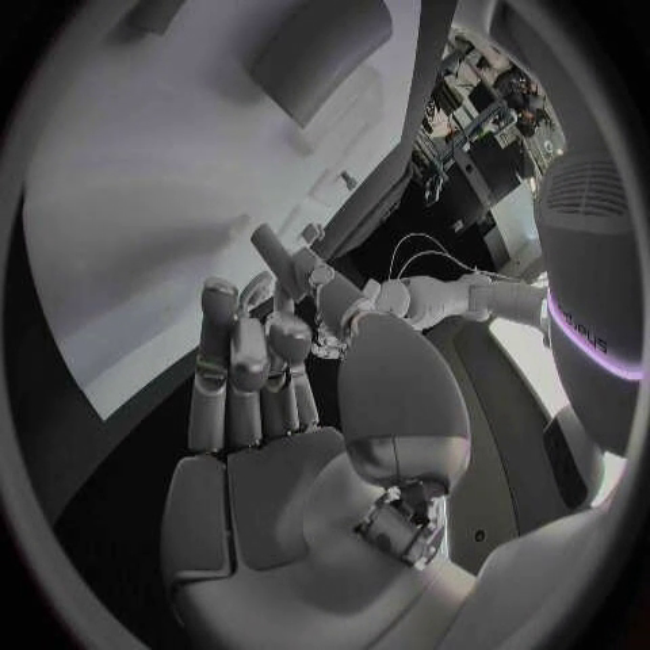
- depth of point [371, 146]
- About 0.190 meters.
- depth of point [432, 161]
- About 0.709 meters.
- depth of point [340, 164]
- About 0.177 meters.
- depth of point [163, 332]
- About 0.135 meters.
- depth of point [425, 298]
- About 0.403 meters.
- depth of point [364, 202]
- About 0.455 meters.
